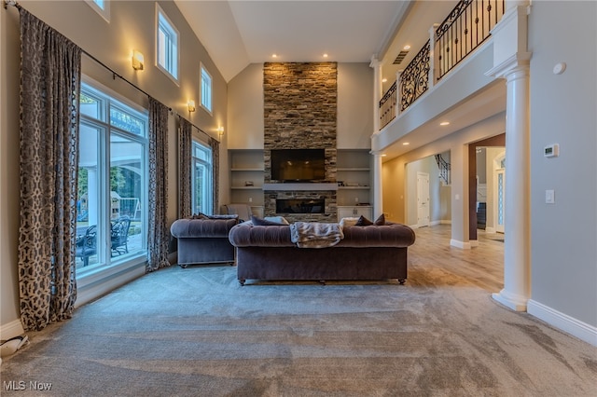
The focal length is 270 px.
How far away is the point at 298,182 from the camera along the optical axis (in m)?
8.50

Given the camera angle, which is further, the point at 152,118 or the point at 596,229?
the point at 152,118

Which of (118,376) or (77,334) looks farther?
(77,334)

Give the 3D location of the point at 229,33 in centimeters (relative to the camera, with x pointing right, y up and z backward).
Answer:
(-161, 389, -646)

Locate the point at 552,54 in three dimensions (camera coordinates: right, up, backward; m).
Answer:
(2.23, 1.26, -2.41)

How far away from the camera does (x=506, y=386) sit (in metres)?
1.62

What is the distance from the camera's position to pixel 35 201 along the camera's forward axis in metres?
2.25

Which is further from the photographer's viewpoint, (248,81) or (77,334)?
(248,81)

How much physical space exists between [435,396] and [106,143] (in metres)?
4.11

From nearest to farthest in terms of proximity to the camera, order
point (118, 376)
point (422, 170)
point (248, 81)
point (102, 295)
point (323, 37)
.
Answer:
point (118, 376)
point (102, 295)
point (323, 37)
point (248, 81)
point (422, 170)

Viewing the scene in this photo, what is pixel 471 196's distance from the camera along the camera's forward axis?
246 inches

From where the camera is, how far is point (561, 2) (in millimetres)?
2338

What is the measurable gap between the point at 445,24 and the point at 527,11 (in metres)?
2.37

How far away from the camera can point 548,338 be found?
84.8 inches

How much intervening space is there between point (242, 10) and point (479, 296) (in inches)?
261

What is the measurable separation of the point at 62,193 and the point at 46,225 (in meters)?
0.31

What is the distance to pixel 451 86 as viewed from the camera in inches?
154

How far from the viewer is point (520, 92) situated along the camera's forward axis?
2713 millimetres

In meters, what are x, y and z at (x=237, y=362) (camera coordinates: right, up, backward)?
(-0.41, -1.11, -1.86)

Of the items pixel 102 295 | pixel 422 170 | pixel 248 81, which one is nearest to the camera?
pixel 102 295

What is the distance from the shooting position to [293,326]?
7.83 ft

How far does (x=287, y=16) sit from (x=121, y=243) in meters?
5.64

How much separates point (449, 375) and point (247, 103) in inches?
328
